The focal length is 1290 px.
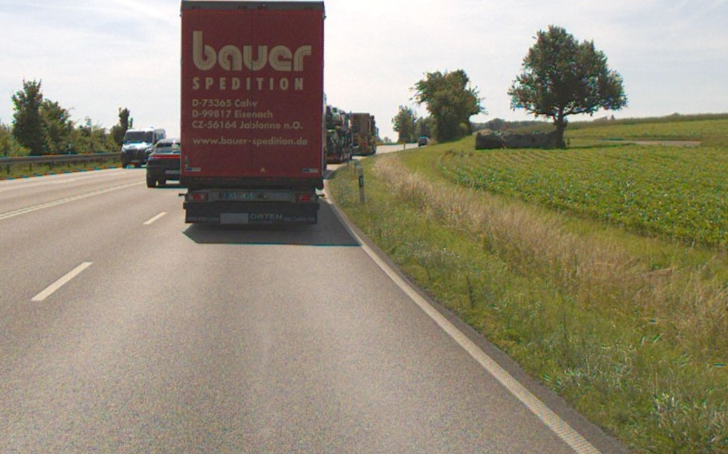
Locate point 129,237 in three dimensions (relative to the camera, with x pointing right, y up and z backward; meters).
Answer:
(-3.74, -0.18, -20.48)

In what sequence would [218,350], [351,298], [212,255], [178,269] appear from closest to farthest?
[218,350] → [351,298] → [178,269] → [212,255]

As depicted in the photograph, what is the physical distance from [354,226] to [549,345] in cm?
1464

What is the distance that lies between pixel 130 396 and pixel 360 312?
456 cm

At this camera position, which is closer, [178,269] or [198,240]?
[178,269]

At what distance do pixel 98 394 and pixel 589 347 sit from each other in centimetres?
348

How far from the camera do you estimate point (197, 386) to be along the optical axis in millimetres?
8244

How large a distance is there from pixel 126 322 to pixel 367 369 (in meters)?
2.83

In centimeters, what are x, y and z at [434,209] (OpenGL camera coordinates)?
(146, 35, -2755)

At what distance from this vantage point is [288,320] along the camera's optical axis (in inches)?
445

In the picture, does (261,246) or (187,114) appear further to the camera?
(187,114)

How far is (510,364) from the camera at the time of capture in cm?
941

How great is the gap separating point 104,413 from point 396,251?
11540 mm

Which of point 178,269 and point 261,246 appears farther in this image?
point 261,246

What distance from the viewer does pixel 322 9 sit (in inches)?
878

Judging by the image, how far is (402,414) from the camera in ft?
24.8

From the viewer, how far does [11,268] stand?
1544cm

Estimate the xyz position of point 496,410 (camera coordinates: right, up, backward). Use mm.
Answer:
(762, -1010, -7697)

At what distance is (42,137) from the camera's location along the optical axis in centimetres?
7253

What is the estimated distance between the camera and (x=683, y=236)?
1192 inches

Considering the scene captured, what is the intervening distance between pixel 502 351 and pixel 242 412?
3.09 metres

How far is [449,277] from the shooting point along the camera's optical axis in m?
15.1

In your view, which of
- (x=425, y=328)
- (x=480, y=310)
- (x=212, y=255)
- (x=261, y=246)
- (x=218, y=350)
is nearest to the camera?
(x=218, y=350)
